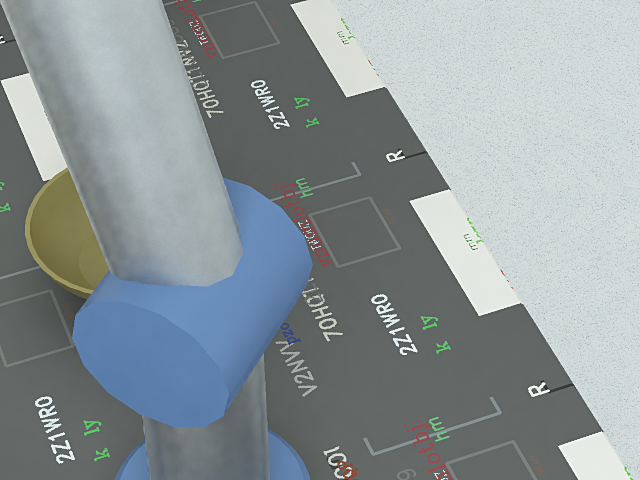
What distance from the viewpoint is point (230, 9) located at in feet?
4.49

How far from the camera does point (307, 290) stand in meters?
1.18

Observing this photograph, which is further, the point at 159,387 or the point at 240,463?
the point at 240,463

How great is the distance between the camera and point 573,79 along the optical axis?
8.954 feet

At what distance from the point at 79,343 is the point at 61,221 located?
302 mm

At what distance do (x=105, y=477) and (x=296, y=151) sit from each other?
0.28 m

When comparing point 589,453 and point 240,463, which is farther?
point 589,453

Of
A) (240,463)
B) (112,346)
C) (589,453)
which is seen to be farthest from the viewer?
(589,453)

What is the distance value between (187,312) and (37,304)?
1.071ft

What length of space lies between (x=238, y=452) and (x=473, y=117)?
1747 millimetres

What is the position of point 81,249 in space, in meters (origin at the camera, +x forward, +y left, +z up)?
(1.205, 0.148, -0.006)

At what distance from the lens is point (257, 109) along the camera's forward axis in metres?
1.30

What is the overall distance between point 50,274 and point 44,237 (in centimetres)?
4.8

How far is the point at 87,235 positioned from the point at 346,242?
0.16 meters

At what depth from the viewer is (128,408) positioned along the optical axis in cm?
112.2

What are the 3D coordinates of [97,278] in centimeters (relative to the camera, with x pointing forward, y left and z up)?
(118.8, 13.6, -2.4)

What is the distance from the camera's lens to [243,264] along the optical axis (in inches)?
35.34

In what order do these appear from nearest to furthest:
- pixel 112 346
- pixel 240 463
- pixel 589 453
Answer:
pixel 112 346 → pixel 240 463 → pixel 589 453

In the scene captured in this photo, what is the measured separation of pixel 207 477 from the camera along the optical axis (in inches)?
38.44

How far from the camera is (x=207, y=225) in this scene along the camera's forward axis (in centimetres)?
87.0

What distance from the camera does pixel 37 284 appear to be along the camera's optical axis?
1.19 meters

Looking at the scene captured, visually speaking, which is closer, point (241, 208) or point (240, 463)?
point (241, 208)

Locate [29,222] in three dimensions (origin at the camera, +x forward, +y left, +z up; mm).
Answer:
(1176, 176, 11)
